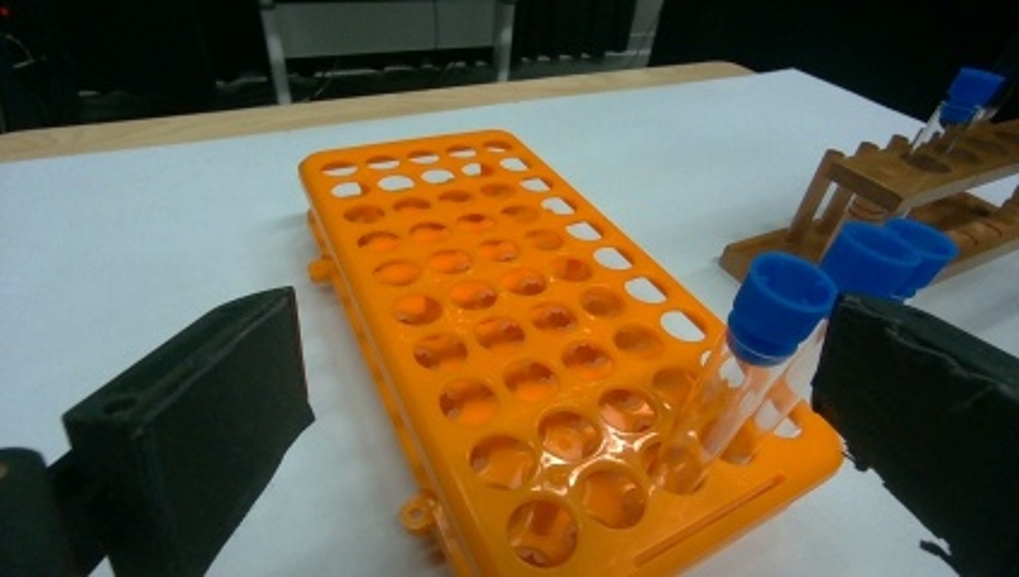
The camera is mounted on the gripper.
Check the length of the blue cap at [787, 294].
23 millimetres

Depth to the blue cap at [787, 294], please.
101 millimetres

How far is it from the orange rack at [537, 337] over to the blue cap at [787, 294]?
97 millimetres

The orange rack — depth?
186 millimetres

